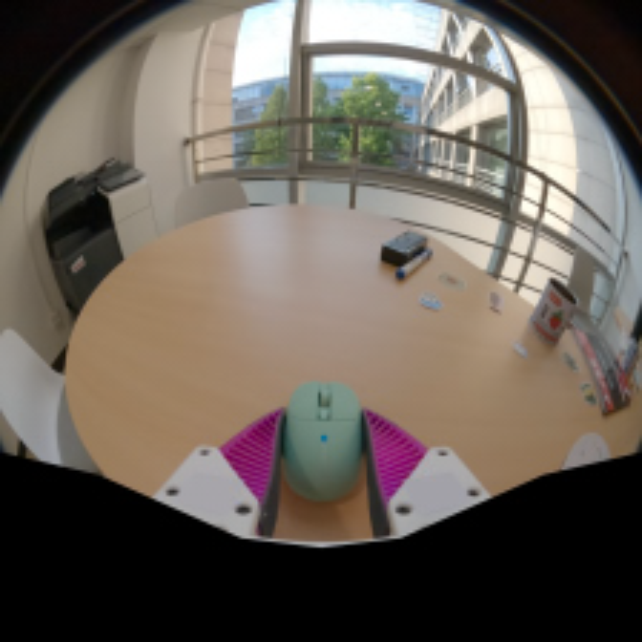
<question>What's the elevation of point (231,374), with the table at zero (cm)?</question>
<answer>0.0 centimetres</answer>
